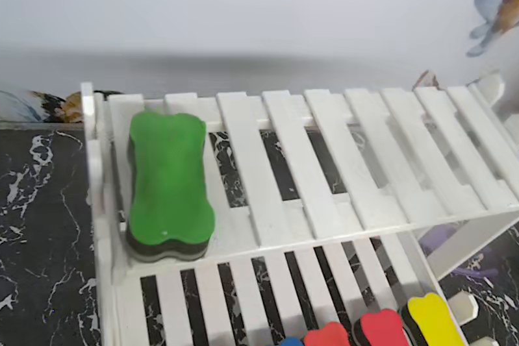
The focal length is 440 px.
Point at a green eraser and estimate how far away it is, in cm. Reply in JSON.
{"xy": [169, 214], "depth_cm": 19.0}
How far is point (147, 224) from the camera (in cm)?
18.5
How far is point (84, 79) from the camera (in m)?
0.540
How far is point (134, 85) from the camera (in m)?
0.561
